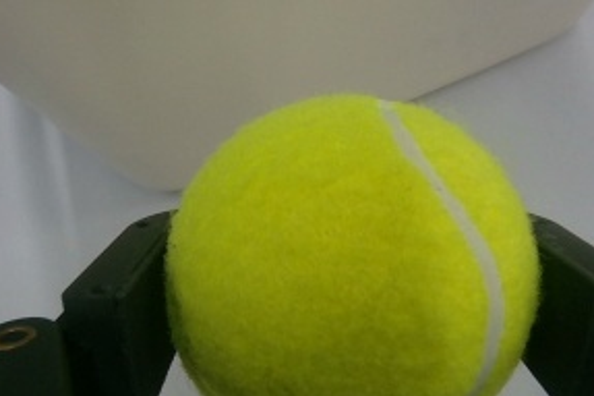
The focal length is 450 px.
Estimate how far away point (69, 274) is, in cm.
22.2
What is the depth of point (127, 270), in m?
0.075
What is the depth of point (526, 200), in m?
0.205
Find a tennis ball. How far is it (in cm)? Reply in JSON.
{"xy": [352, 260], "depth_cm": 6.3}
